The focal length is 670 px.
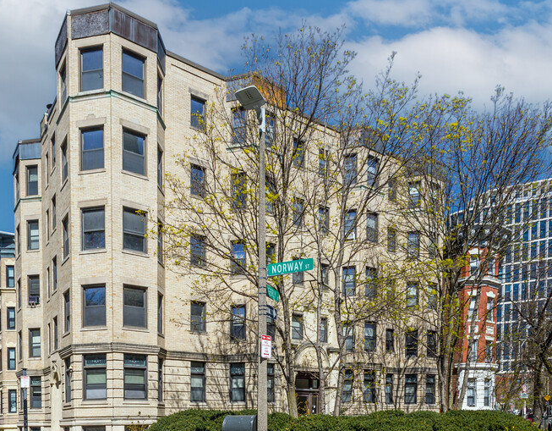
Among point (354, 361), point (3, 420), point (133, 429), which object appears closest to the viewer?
point (133, 429)

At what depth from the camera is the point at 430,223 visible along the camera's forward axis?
26517mm

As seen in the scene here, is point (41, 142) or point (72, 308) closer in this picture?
point (72, 308)

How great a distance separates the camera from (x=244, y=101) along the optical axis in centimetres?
1495

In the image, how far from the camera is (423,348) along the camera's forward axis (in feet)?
124

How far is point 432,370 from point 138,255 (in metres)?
20.7

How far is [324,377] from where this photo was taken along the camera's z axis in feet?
104

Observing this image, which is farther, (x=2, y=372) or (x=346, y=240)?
(x=2, y=372)

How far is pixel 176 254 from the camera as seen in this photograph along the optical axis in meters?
23.8

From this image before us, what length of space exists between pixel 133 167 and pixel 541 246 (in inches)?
726

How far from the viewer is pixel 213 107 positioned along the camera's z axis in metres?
24.1

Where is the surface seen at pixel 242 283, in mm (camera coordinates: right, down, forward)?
(-1607, 3202, 31594)

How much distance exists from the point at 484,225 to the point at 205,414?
12.8 meters

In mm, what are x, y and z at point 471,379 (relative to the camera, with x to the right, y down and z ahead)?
(9366, 7882, 32424)

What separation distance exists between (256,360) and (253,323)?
2.06 metres

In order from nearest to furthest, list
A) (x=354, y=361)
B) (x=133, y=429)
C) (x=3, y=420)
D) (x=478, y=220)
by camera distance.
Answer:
(x=133, y=429) < (x=478, y=220) < (x=354, y=361) < (x=3, y=420)

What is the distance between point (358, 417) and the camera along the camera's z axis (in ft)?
55.3

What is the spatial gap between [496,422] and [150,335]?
1509 cm

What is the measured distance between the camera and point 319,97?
906 inches

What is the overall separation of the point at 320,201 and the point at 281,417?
30.3 ft

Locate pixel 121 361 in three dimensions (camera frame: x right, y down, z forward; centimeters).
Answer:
(-603, 569, 2567)

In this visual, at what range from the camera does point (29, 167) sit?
128ft

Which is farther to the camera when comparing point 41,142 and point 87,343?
point 41,142
